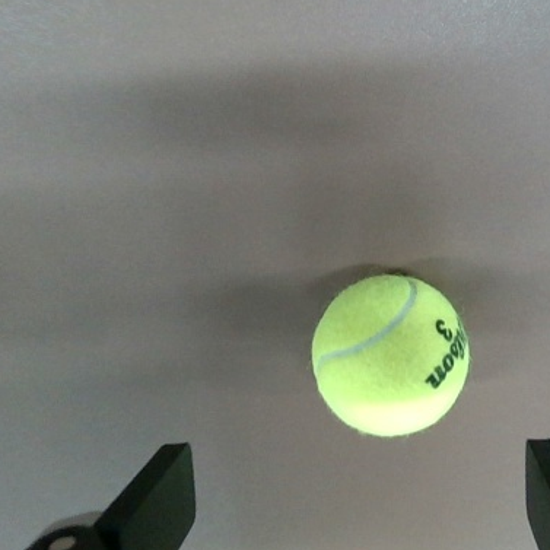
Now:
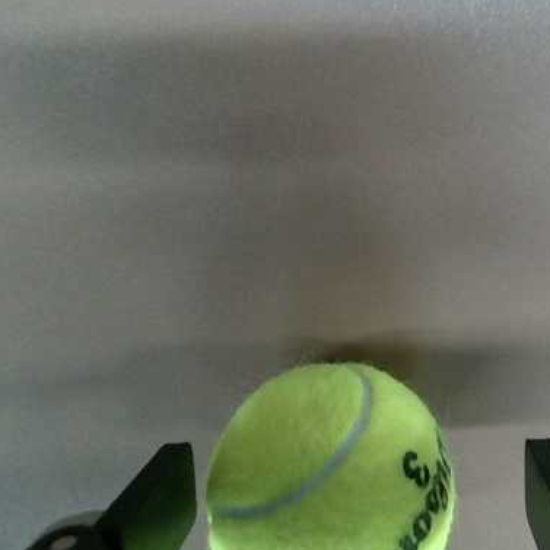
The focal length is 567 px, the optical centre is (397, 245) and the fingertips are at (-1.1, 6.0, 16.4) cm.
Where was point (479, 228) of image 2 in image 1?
[494, 186]
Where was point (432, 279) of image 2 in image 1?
[455, 222]
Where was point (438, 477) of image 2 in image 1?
[457, 338]
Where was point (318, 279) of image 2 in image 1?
[377, 223]
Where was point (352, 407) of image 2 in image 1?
[403, 294]
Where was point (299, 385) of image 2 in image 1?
[370, 284]
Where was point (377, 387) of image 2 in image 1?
[418, 285]
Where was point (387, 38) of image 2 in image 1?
[427, 65]
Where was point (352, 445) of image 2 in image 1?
[405, 313]
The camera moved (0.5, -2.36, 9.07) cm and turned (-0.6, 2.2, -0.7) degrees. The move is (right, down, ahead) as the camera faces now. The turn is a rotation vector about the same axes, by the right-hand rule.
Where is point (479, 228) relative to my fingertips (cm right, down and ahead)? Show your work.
Same point in image 1: (494, 186)
Lens distortion: small
Without the rotation = (494, 186) rotated by (0.6, -2.2, 0.7) degrees = (473, 181)
Disparity in y = 181 − 228 = -47 px
Pixels from centre = 181 − 245 = -64 px
Depth = (focal length × move down − pixels from centre × move ahead) / disparity = (567 × (-2.36) − (-64) × 9.07) / (-47) = (-1338.12 − (-580.48)) / (-47) = -757.64 / (-47) = 16.1 cm
Right of the camera = (x − centre x) × depth / focal length = (479 − 397) × 16.1 / 567 = 2.3 cm
Down from the camera = (y − centre y) × depth / focal length = (228 − 245) × 16.1 / 567 = -0.5 cm
Offset = (right, down, depth) − fingertips = (2.3, -0.5, 16.1) − (-1.1, 6.0, 16.4) = (3.4, -6.5, -0.3) cm
If I closed now, would that point be between the fingertips? no
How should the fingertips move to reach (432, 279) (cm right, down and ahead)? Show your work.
Same point in image 1: (455, 222)
Lens distortion: small
Without the rotation = (455, 222) rotated by (0.6, -2.2, 0.7) degrees = (433, 217)
Disparity in y = 217 − 279 = -62 px
Pixels from centre = 217 − 245 = -28 px
Depth = (focal length × move down − pixels from centre × move ahead) / disparity = (567 × (-2.36) − (-28) × 9.07) / (-62) = (-1338.12 − (-253.96)) / (-62) = -1084.16 / (-62) = 17.5 cm
Right of the camera = (x − centre x) × depth / focal length = (432 − 397) × 17.5 / 567 = 1.1 cm
Down from the camera = (y − centre y) × depth / focal length = (279 − 245) × 17.5 / 567 = 1.0 cm
Offset = (right, down, depth) − fingertips = (1.1, 1.0, 17.5) − (-1.1, 6.0, 16.4) = (2.2, -5.0, 1.1) cm
If I closed now, would that point be between the fingertips? no
